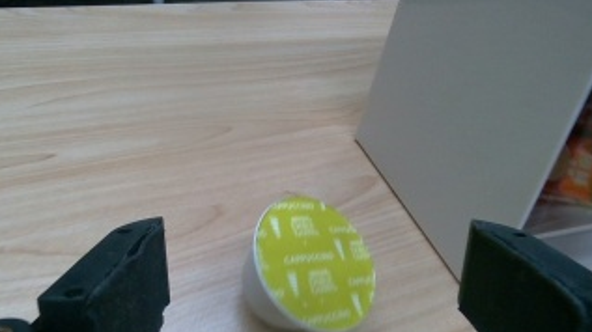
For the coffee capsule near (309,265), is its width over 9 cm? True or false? false
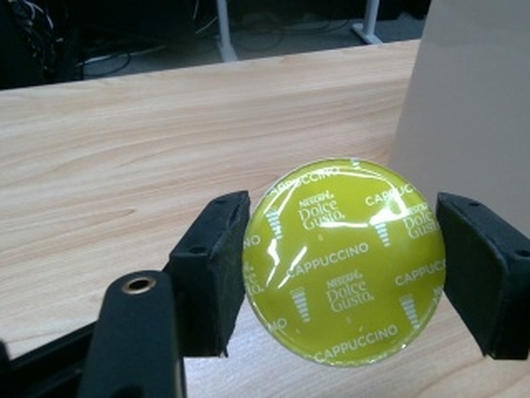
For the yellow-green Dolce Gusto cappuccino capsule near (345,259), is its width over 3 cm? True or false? true
